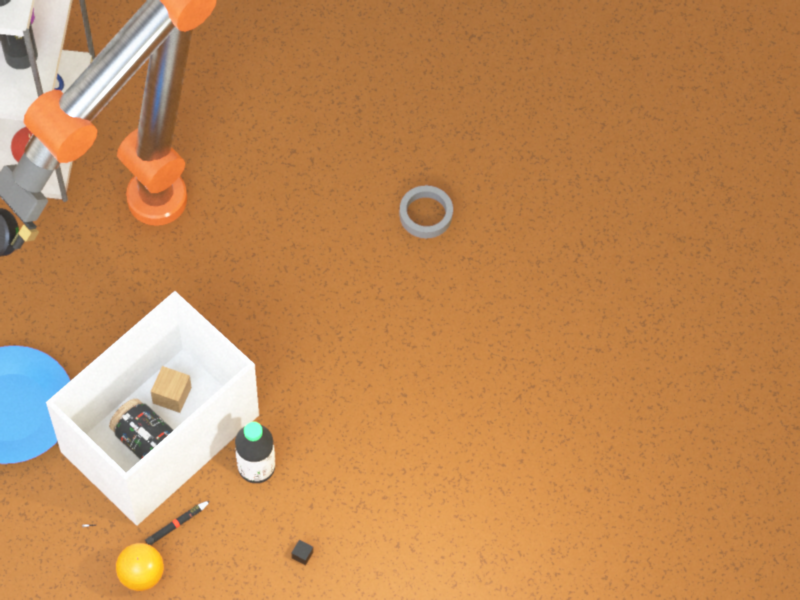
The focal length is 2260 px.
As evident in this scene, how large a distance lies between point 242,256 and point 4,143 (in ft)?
1.691

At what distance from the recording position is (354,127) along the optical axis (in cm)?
436.8

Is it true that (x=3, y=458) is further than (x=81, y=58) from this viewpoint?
No

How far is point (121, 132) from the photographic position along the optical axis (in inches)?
171.38

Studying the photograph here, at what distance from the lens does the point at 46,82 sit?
405.1cm

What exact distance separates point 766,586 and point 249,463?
93.3 centimetres

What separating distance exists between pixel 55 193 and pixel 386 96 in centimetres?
66.8

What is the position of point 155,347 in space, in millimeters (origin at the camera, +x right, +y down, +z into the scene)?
(-438, 85, 4043)

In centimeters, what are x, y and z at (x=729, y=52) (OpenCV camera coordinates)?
(65.1, -48.9, 446.2)

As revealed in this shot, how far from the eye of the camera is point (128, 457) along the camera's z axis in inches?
159.46

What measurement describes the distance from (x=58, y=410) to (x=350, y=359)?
579 mm

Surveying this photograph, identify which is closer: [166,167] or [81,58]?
[166,167]

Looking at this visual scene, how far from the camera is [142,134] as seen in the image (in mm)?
4057

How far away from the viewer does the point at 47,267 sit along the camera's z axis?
4.220 m

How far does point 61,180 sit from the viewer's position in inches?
165.78

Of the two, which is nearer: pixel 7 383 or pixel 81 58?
pixel 7 383

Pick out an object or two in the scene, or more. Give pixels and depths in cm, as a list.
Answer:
- bottle [255,453]: 392.6 cm

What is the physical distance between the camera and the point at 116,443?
13.327ft
